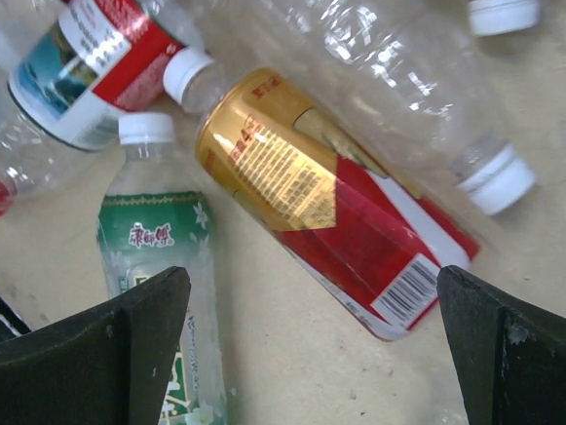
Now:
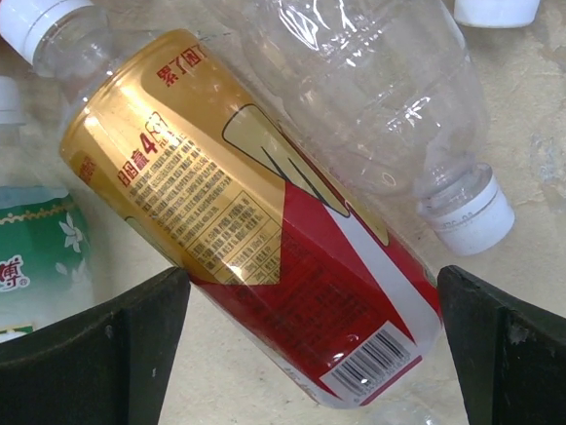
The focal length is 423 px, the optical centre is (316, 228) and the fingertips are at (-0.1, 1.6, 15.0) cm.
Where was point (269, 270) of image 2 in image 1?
[327, 217]
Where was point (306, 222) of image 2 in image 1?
[352, 181]
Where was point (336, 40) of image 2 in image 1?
[364, 53]
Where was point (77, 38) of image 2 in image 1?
[206, 84]
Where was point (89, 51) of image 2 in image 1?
[213, 91]
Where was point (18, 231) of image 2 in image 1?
[169, 209]
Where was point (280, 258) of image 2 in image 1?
[334, 207]
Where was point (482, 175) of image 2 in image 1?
[497, 145]
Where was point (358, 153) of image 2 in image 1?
[391, 134]
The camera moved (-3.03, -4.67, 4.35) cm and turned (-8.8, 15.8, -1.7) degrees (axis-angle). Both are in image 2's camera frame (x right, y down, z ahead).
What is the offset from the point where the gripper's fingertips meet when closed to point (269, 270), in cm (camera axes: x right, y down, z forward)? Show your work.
In image 1: (327, 217)
Lens distortion: small
With the camera's turn undone = (327, 217) rotated by (8.8, -15.8, 1.7) degrees = (208, 148)
Disparity in y = 148 - 270 = -122 px
Pixels from centre = 148 - 228 = -80 px
Depth = (focal length * move down - pixels from centre * move ahead) / disparity = (423 * (-4.67) - (-80) * 4.35) / (-122) = (-1975.41 - (-348)) / (-122) = -1627.41 / (-122) = 13.3 cm
Right of the camera = (x - centre x) * depth / focal length = (269 - 316) * 13.3 / 423 = -1.5 cm
Down from the camera = (y - centre y) * depth / focal length = (270 - 228) * 13.3 / 423 = 1.3 cm
Offset = (right, down, depth) - fingertips = (-1.5, 1.3, 13.3) - (-0.1, 1.6, 15.0) = (-1.4, -0.3, -1.7) cm
Would closing now pinch that exact spot? maybe
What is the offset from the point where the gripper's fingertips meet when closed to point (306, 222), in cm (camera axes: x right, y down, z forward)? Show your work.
In image 1: (352, 181)
Lens distortion: small
With the camera's turn undone = (352, 181) rotated by (8.8, -15.8, 1.7) degrees = (236, 111)
Disparity in y = 111 - 222 = -111 px
Pixels from centre = 111 - 228 = -117 px
Depth = (focal length * move down - pixels from centre * move ahead) / disparity = (423 * (-4.67) - (-117) * 4.35) / (-111) = (-1975.41 - (-508.95)) / (-111) = -1466.46 / (-111) = 13.2 cm
Right of the camera = (x - centre x) * depth / focal length = (306 - 316) * 13.2 / 423 = -0.3 cm
Down from the camera = (y - centre y) * depth / focal length = (222 - 228) * 13.2 / 423 = -0.2 cm
Offset = (right, down, depth) - fingertips = (-0.3, -0.2, 13.2) - (-0.1, 1.6, 15.0) = (-0.2, -1.8, -1.8) cm
Would closing now pinch that exact spot? no
